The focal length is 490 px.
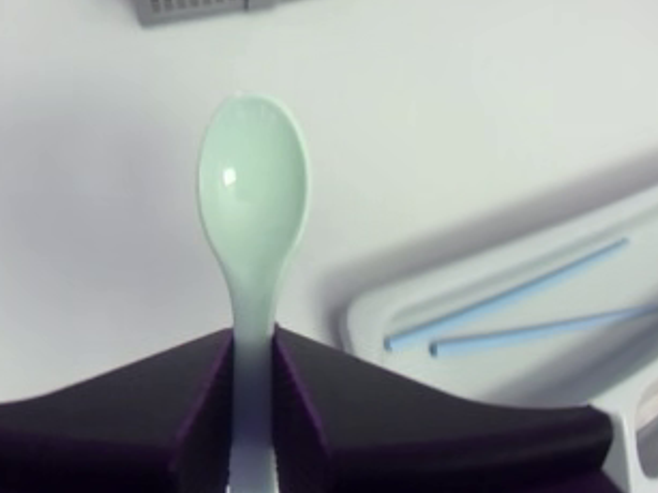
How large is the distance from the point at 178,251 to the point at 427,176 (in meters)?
0.13

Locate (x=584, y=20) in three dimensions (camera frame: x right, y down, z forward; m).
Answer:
(0.209, -0.171, 0.318)

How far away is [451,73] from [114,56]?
0.649 ft

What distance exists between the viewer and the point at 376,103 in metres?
0.26

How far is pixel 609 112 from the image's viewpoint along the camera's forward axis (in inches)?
11.75

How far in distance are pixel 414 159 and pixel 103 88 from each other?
17.3 centimetres

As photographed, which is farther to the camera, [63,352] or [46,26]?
[46,26]

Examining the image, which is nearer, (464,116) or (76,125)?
(76,125)

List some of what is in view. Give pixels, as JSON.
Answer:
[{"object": "pale green spoon", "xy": [253, 193]}]

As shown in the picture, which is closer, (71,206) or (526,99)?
(71,206)

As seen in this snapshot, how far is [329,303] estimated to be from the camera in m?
0.23

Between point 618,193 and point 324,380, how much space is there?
0.963 ft

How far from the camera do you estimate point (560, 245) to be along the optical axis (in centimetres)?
21.2

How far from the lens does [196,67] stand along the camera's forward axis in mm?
246

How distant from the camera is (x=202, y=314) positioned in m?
0.22

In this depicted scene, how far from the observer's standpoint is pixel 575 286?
0.850 feet

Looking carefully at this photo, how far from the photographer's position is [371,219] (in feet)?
0.80

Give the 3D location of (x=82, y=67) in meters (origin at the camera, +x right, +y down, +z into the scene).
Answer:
(-0.136, -0.100, 0.234)
